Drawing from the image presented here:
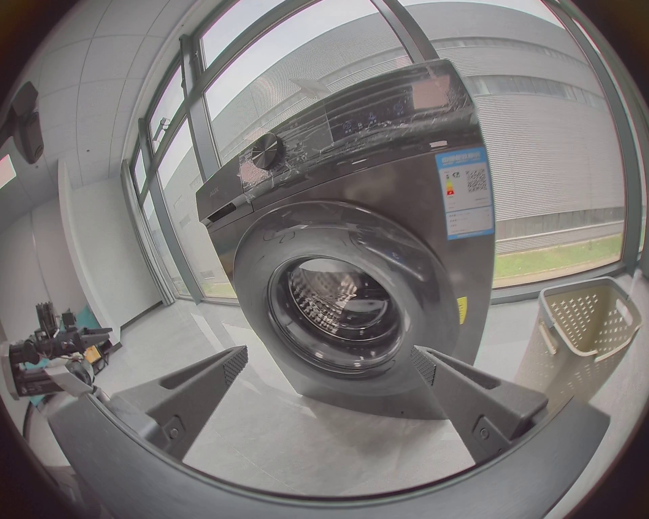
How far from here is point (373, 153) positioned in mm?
194

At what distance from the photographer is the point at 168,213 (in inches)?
68.51

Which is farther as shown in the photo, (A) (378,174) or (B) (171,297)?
(B) (171,297)

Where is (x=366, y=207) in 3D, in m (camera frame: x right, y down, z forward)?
(0.057, -0.071, 0.231)

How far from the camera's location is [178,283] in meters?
2.361

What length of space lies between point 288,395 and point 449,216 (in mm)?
845

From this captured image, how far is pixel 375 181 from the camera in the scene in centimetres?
21.1

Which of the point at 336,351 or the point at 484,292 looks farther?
the point at 336,351

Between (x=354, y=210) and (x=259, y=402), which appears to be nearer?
(x=354, y=210)

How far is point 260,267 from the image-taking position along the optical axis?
343 mm

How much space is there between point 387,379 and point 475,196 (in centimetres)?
42.3

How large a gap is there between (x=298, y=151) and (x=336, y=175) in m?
0.068

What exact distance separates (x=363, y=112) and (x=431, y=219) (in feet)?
0.527

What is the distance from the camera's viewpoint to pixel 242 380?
2.503ft

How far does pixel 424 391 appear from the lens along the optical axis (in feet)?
1.093

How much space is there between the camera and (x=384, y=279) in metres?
0.270

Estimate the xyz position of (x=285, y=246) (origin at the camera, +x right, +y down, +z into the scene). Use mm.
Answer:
(-71, -23, 311)
